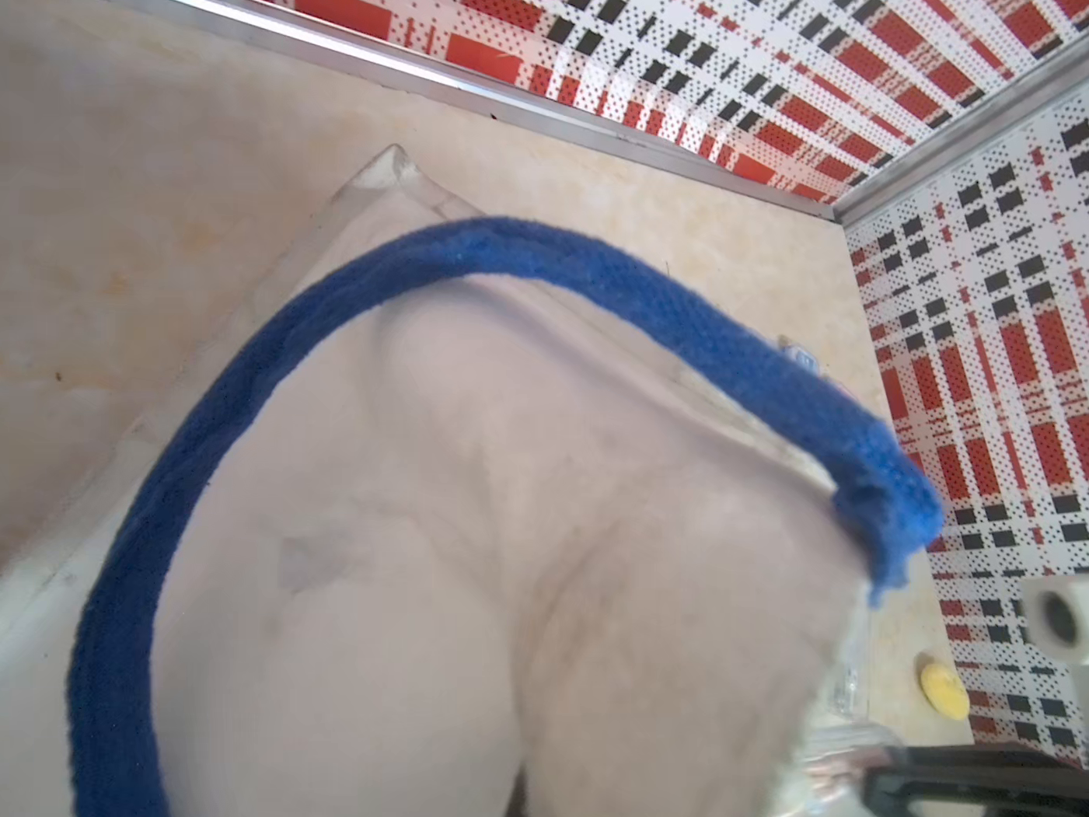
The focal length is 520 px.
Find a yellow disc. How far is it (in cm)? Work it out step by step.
Position in the image: (942, 686)
Edge pixels: (927, 664), (964, 719)
Size in pixels = sqrt((964 - 927)^2 + (719 - 664)^2) = 66 px
Actual size ≈ 7.1 cm
Depth = focal length * actual size / size in pixels = 520 * 7.1 / 66 = 55.9 cm
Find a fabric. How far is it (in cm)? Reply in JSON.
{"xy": [1082, 297], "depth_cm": 58.3}
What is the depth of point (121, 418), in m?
0.269
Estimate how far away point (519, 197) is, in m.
0.441
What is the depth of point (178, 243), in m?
0.301
